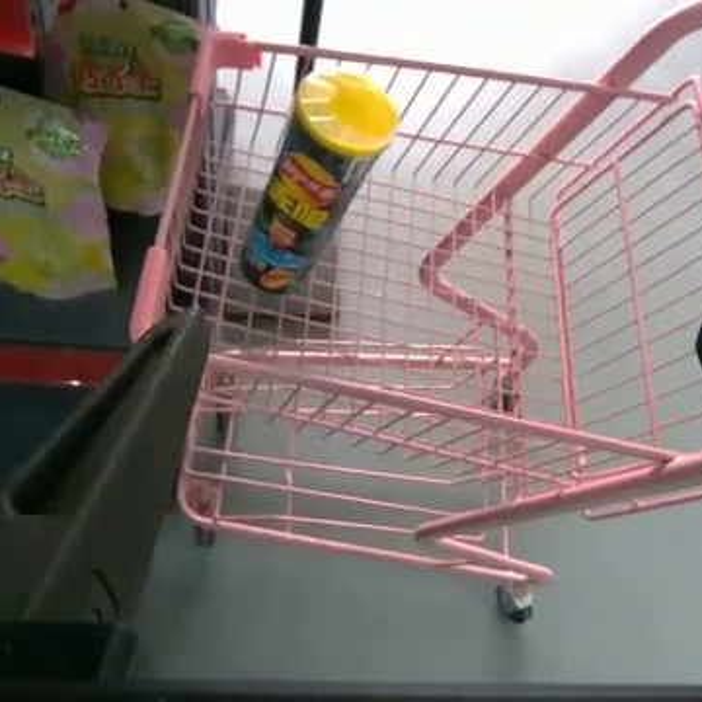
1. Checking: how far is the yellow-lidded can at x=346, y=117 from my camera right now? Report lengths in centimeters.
It's roughly 41.8 centimeters from the lens.
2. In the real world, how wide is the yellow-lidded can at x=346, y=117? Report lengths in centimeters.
Around 6.1 centimeters across.
